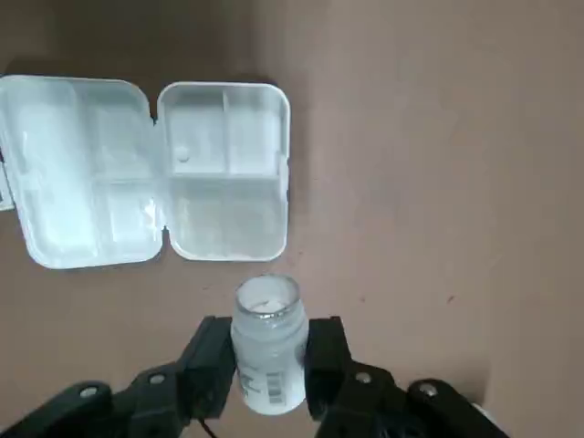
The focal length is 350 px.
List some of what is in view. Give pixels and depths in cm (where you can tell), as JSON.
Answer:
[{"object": "small white tablet", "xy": [182, 155], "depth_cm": 21.1}, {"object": "white medicine box", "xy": [156, 169], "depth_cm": 21.1}, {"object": "small clear medicine bottle", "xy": [266, 314]}]

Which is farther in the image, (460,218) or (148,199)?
(460,218)

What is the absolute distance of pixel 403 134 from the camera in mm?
240

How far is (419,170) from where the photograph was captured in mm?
251

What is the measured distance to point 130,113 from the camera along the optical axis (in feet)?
0.645

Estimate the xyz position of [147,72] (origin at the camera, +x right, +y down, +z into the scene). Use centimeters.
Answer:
(-8.6, -8.7, 20.4)

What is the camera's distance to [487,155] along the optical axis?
255mm

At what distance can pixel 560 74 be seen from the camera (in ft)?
0.791

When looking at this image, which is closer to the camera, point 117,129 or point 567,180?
point 117,129

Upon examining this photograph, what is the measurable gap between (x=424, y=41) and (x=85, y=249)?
9.83 inches

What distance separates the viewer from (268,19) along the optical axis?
203 millimetres

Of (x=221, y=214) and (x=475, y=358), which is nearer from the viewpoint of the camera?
(x=221, y=214)

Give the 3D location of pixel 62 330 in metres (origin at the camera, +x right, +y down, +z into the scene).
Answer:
(-0.168, 0.078, 0.254)

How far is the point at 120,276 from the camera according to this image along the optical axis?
24.6 centimetres

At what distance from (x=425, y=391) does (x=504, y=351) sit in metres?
0.297

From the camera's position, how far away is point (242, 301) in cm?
12.0

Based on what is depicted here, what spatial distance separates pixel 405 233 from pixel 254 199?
0.122 m

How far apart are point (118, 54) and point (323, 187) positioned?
0.482ft
